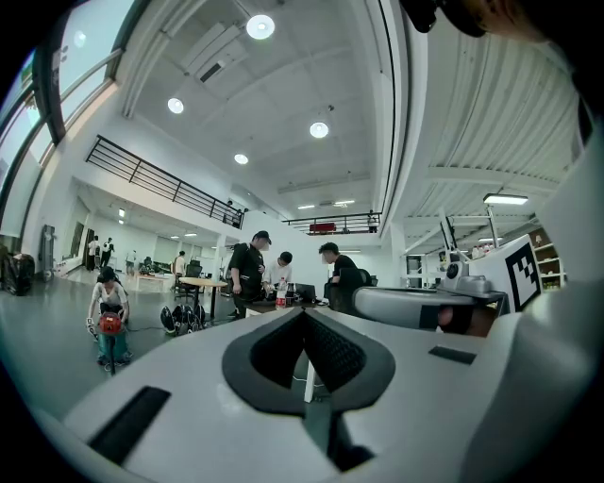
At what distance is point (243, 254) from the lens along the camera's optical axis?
1.813 m

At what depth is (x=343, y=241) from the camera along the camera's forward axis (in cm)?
598.0

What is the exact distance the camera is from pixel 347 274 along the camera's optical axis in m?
1.264

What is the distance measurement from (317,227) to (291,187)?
301.8 centimetres

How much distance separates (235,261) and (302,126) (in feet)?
16.820

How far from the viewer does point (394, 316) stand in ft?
0.273

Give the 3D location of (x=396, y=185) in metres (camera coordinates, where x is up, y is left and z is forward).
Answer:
(0.939, -1.677, 2.179)

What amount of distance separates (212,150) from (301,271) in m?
5.861

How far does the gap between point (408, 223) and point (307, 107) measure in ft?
15.300

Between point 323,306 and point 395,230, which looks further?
point 395,230

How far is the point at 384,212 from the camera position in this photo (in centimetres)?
341.8

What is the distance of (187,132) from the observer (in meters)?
3.586

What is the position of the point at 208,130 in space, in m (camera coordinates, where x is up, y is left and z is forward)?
(4.149, 3.623, 4.116)

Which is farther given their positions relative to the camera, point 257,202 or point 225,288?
point 257,202

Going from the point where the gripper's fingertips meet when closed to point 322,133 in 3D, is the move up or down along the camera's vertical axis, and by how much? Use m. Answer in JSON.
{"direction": "up", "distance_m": 3.106}

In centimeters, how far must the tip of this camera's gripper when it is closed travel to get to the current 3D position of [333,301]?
126.8

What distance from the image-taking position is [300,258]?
4.610m

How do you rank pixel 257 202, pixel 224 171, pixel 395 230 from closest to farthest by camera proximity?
pixel 395 230
pixel 224 171
pixel 257 202

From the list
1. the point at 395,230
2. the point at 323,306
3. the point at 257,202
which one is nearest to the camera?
the point at 323,306

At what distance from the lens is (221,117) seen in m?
3.711

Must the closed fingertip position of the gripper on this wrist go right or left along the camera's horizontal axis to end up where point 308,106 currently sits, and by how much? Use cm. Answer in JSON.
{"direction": "right", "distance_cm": 17.9}

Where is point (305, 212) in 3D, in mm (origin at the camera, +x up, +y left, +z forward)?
(1849, -220, 10234)

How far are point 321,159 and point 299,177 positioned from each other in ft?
5.232

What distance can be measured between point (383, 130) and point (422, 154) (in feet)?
9.707

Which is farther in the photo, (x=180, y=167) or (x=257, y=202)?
(x=257, y=202)

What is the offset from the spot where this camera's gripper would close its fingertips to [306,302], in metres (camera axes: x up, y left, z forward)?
(-0.824, -0.046, 1.736)

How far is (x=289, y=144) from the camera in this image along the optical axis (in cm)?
514.7
